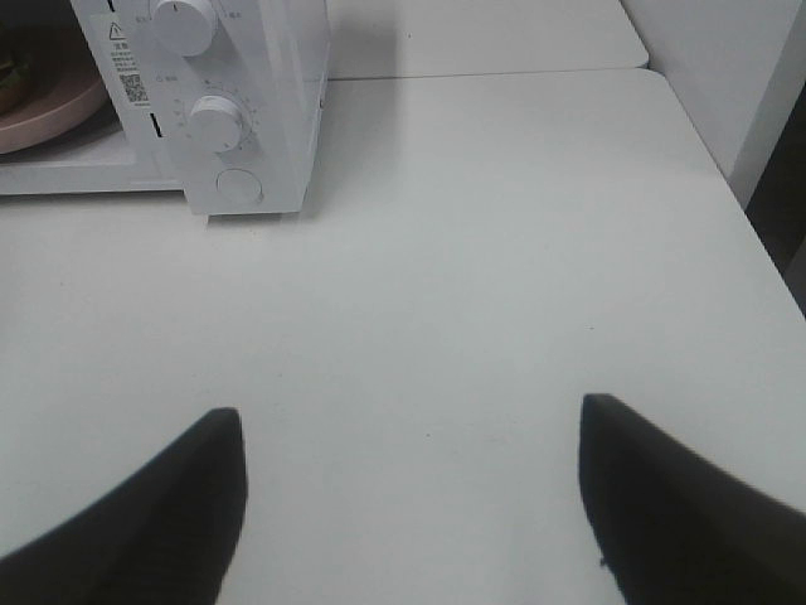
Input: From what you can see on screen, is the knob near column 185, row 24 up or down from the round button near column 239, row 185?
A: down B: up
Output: B: up
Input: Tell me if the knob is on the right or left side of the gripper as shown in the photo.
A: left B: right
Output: A: left
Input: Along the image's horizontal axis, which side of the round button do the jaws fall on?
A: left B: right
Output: B: right
